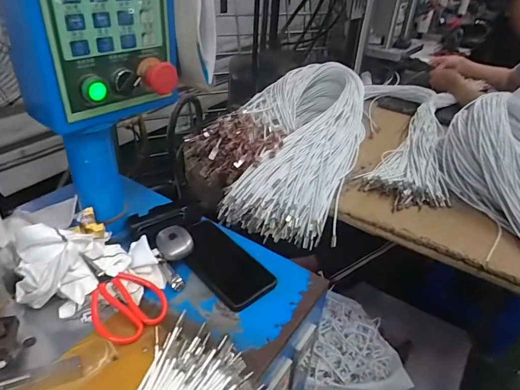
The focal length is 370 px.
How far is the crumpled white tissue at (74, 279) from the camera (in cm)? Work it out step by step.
Edges: (15, 272), (134, 272)
Physical size: about 15.0 cm
Size in the image = 134 - 15 = 119 px
Depth = focal length * physical size / size in the image = 370 * 15.0 / 119 = 46.6 cm
